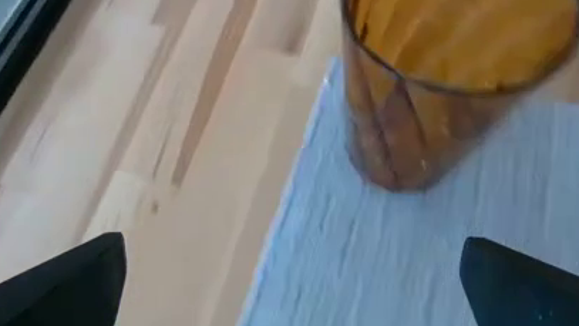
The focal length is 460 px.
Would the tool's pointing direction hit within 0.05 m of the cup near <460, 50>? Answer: nope
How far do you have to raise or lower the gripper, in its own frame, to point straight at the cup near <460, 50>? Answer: 0.038 m up
